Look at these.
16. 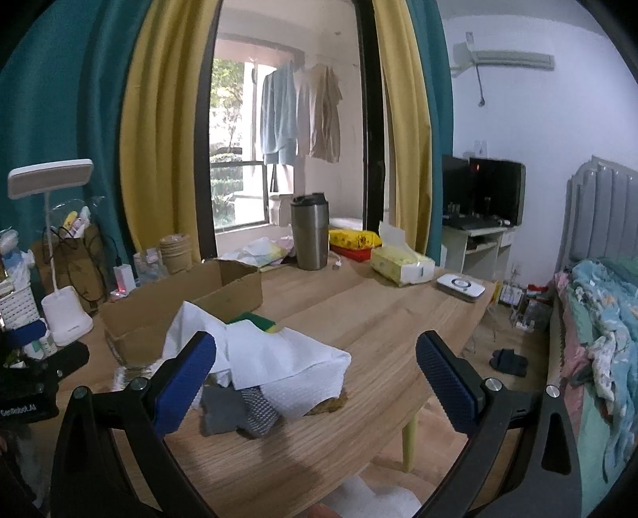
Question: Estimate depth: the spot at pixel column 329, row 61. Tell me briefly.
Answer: That's 1255 mm.

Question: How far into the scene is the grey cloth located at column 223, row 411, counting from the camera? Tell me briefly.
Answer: Close to 192 mm.

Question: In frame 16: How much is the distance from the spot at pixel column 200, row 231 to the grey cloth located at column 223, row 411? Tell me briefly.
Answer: It's about 573 mm.

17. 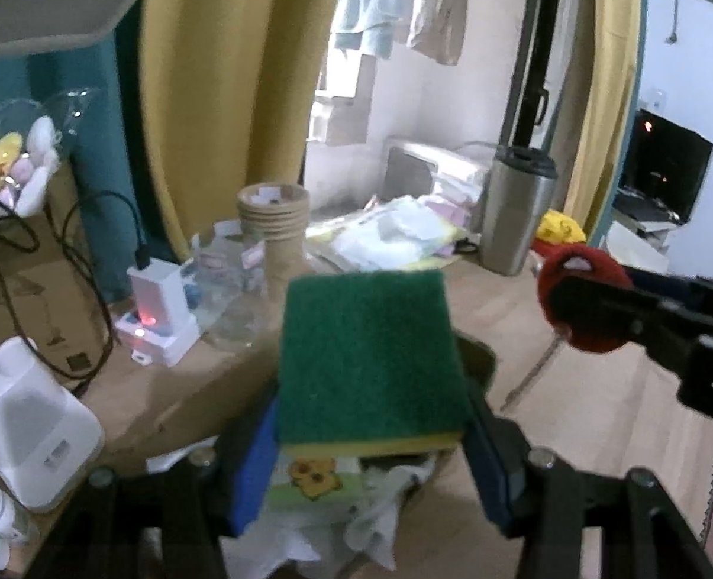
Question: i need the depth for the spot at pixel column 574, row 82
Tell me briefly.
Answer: Its depth is about 703 mm.

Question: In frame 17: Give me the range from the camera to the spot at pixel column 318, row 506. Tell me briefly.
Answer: Approximately 148 mm.

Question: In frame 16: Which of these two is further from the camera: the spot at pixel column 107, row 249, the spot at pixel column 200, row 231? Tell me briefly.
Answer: The spot at pixel column 200, row 231 is further away.

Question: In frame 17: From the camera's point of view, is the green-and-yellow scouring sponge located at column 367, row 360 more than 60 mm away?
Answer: yes

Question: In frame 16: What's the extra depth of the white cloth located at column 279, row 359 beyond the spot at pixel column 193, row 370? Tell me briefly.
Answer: That's about 152 mm.

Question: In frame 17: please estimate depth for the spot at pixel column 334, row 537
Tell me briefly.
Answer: Maybe 153 mm.

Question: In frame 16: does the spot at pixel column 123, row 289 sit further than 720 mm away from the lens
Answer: no

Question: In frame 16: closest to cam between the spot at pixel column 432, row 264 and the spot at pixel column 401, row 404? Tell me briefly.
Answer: The spot at pixel column 401, row 404 is nearer.

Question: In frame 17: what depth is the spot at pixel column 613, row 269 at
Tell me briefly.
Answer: Approximately 126 mm.

